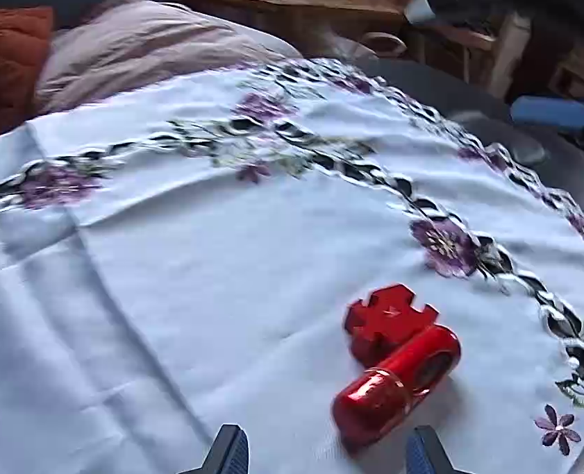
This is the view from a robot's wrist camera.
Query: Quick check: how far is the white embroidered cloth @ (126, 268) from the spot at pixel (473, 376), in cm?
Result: 19.7 centimeters
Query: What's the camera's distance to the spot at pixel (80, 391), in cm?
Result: 16.5 centimeters from the camera.
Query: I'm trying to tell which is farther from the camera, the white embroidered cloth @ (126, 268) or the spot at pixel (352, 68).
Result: My answer is the spot at pixel (352, 68).
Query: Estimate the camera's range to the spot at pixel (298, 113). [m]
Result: Somewhere near 0.418 meters.
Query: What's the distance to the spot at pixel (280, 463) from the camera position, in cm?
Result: Close to 15.2 centimeters.
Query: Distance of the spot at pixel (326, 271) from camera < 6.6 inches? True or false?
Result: False.
